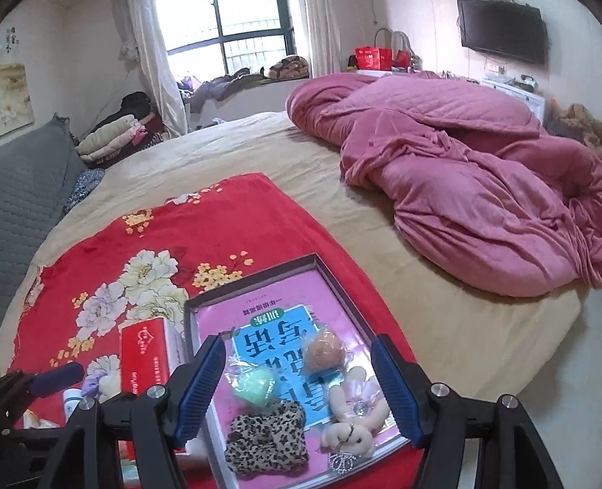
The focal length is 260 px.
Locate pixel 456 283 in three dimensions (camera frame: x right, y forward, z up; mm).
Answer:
(258, 370, -59)

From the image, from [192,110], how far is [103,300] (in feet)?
8.608

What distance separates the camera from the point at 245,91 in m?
2.495

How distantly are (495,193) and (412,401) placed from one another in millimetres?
450

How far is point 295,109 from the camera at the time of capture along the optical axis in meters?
0.930

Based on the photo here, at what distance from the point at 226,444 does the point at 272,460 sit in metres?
0.062

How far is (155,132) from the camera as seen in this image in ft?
5.590

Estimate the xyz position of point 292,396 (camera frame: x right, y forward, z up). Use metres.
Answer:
(-0.010, 0.266, -0.177)

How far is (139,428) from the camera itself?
0.050m

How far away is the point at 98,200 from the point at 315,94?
105.3 cm

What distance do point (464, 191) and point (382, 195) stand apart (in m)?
0.252

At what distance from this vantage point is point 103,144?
139.6cm

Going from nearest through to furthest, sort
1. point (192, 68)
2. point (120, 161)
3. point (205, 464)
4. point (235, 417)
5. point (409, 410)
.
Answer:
point (409, 410) < point (205, 464) < point (235, 417) < point (120, 161) < point (192, 68)

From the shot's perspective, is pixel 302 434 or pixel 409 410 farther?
pixel 302 434

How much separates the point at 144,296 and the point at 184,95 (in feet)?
8.968

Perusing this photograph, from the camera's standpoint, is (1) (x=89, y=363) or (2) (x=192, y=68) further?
(2) (x=192, y=68)

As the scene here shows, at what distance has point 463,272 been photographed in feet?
1.155

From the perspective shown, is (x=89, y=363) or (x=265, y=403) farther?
(x=89, y=363)

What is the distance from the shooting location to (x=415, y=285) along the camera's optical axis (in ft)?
1.242

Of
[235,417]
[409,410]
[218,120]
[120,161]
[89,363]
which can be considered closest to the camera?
[409,410]

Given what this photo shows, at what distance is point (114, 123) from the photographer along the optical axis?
1412mm

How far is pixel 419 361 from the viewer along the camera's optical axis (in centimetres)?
28.3

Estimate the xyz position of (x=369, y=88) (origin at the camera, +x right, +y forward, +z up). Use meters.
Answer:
(0.250, 0.810, 0.581)
